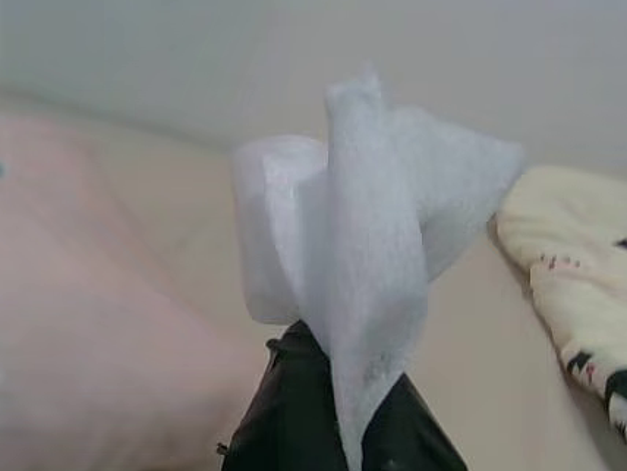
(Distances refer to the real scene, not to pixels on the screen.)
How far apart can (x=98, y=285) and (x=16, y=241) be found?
4.6 cm

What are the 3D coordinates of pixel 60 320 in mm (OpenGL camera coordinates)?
(-116, -39, -266)

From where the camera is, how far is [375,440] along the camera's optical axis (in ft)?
0.22

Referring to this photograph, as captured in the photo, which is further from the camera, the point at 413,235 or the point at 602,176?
the point at 602,176

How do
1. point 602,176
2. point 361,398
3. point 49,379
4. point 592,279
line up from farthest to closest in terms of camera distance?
point 602,176 > point 592,279 > point 49,379 > point 361,398

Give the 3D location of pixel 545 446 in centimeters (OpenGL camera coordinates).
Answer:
(16.9, -15.4, -44.2)

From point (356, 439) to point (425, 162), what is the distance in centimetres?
4.2

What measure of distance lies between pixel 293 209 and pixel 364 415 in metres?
0.04

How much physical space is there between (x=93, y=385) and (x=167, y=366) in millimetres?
37

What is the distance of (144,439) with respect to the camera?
277 mm

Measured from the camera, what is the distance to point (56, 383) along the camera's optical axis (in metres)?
0.25

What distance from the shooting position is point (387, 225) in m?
0.07

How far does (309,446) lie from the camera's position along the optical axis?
65 millimetres

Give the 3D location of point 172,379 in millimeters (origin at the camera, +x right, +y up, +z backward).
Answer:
(-68, -70, -284)

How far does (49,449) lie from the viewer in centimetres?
25.3

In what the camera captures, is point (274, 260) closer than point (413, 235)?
No

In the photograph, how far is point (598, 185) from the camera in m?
0.82

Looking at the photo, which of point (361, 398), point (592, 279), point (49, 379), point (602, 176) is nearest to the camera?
point (361, 398)

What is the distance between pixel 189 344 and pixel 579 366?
0.36m

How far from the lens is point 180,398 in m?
0.28

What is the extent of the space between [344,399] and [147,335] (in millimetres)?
235

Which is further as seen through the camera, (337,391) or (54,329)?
(54,329)

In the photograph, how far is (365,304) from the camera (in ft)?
0.23
